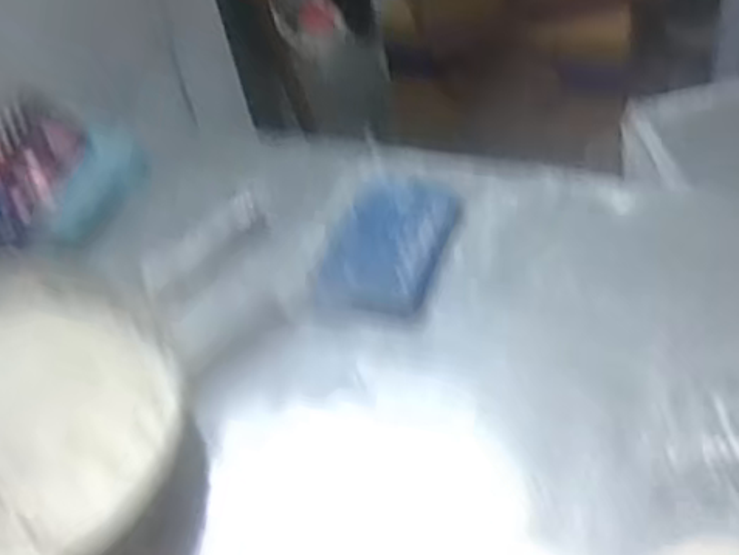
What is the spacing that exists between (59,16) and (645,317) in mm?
748

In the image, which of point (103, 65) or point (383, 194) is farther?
point (103, 65)

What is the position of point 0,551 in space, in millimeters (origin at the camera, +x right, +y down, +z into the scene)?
(-215, 159, 623)

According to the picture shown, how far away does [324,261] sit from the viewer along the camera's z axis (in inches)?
30.73

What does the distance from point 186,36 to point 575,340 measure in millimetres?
606

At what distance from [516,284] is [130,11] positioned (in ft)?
1.914

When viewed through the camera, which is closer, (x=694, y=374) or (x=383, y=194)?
(x=694, y=374)

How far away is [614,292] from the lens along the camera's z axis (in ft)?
2.402

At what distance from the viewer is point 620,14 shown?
1.492m

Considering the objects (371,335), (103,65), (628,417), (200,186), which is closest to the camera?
(628,417)

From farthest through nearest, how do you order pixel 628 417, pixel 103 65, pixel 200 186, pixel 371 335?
pixel 103 65 > pixel 200 186 > pixel 371 335 > pixel 628 417

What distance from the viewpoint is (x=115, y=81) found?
1.164 meters

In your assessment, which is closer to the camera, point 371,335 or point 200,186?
point 371,335

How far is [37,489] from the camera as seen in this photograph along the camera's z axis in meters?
0.655

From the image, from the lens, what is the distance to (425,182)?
0.813 m

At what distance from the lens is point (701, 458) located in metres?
0.653

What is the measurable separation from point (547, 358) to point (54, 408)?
345 millimetres

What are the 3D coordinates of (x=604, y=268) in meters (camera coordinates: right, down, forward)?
(0.184, -0.007, 0.741)

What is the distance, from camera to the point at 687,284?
0.731 metres

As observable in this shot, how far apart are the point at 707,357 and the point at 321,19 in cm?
110.8

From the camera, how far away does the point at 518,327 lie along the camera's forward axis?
2.403ft

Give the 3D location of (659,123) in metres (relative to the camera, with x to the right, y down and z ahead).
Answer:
(0.297, -0.158, 0.956)

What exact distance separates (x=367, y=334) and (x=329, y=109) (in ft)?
2.432
